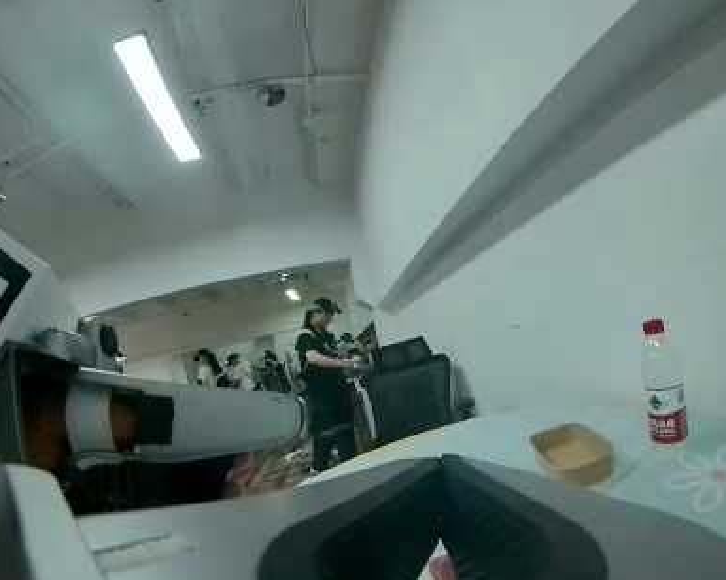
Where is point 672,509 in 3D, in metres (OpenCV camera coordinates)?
(0.351, 0.261, 0.148)

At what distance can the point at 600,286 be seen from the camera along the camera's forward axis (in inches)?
22.49

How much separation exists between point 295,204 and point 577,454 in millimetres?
3855

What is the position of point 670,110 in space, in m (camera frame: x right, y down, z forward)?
(0.558, -0.392, 0.312)

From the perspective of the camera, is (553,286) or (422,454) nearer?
(422,454)

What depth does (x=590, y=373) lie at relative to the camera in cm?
62.2

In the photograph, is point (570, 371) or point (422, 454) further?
point (570, 371)

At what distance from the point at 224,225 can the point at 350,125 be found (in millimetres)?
2020

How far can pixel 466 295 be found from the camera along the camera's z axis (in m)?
1.40

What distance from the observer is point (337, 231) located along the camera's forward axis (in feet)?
11.98

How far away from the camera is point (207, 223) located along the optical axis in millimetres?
3698

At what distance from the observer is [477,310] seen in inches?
50.88

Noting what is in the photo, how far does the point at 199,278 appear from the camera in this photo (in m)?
3.54

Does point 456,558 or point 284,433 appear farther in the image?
point 284,433

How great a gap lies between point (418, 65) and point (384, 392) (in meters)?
1.71

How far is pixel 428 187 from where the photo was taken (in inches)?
49.68

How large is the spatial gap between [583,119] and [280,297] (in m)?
5.25
